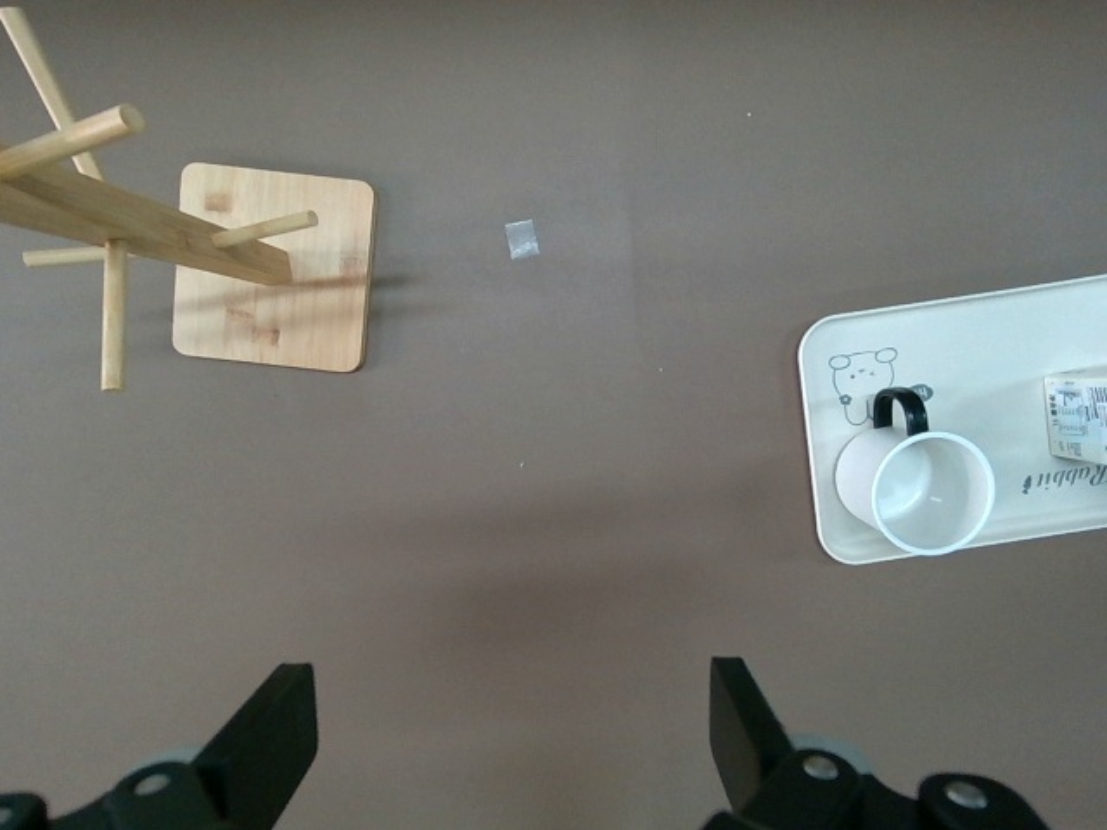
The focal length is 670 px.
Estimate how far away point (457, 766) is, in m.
0.607
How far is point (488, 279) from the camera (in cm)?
56.6
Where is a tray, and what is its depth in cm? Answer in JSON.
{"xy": [832, 452], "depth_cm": 57.9}
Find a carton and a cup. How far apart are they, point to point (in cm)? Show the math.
Carton: pixel (1075, 415), depth ≈ 54.6 cm
Cup: pixel (912, 491), depth ≈ 58.3 cm
Difference in the image plane ≈ 13.3 cm
Depth difference = 58.3 - 54.6 = 3.7 cm
Total distance = √(difference in the image plane² + depth difference²) = √(13.3² + 3.7²) = 13.8 cm
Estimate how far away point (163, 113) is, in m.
0.552
